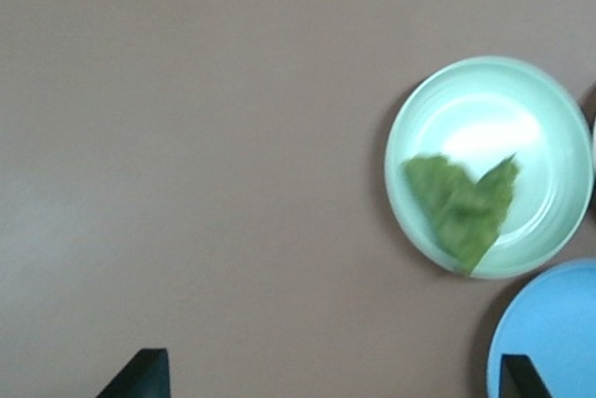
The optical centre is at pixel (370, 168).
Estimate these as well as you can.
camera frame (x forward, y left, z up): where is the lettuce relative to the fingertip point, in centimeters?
(34.1, -9.1, 2.8)
